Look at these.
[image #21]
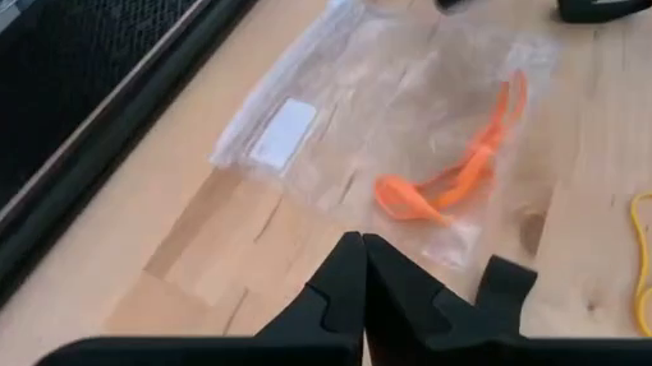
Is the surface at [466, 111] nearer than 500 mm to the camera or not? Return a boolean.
true
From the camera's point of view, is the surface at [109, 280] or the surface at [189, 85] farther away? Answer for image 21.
surface at [189, 85]
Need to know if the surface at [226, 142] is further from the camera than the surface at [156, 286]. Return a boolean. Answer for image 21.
true
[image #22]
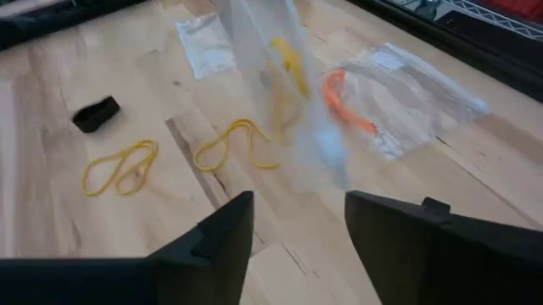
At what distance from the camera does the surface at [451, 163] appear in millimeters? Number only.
266
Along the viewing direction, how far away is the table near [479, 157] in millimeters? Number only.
268
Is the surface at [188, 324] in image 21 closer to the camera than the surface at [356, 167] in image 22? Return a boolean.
true
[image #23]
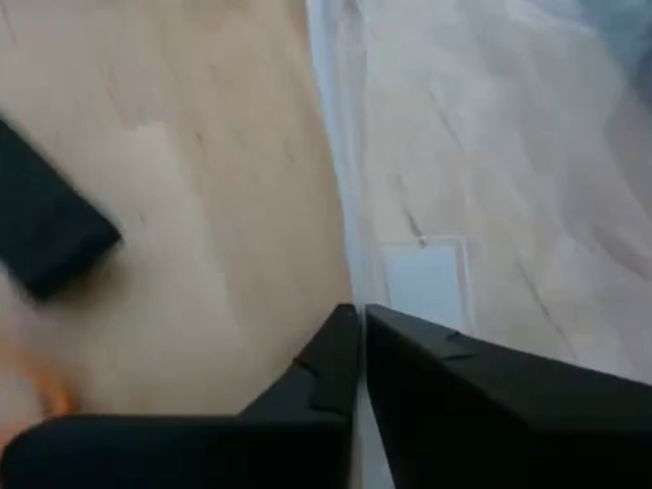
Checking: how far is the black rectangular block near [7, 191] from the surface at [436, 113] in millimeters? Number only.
122
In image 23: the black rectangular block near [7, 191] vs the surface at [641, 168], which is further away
surface at [641, 168]
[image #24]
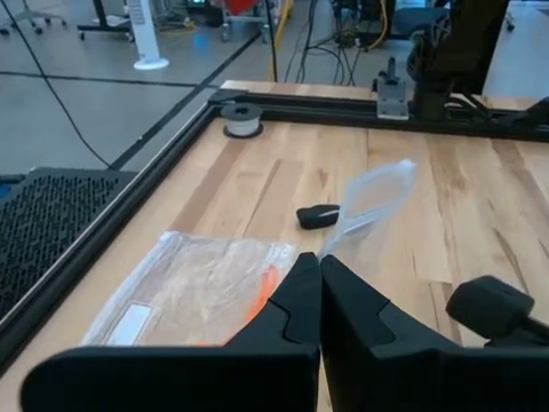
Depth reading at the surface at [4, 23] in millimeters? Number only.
4382
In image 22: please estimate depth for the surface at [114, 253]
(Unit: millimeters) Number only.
241
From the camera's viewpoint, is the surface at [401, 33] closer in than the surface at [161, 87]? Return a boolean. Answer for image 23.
false
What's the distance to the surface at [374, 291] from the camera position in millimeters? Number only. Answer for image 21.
84
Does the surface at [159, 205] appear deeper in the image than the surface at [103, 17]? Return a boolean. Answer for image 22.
false
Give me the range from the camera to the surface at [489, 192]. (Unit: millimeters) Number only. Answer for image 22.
246
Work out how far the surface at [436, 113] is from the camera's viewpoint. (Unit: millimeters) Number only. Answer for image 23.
146
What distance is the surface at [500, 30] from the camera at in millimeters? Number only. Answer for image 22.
626
